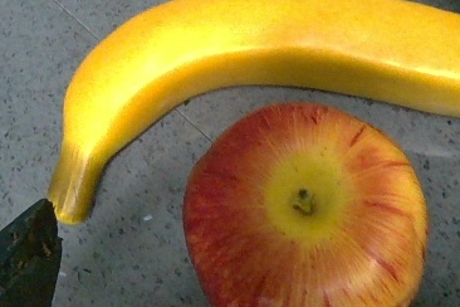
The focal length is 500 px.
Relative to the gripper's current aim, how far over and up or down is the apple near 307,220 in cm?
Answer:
Right by 1.4 centimeters, down by 2.2 centimeters
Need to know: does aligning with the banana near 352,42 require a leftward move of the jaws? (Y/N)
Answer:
N
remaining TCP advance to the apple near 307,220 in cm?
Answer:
1.4 centimeters
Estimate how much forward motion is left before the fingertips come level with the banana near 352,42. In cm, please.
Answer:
9.1 centimeters
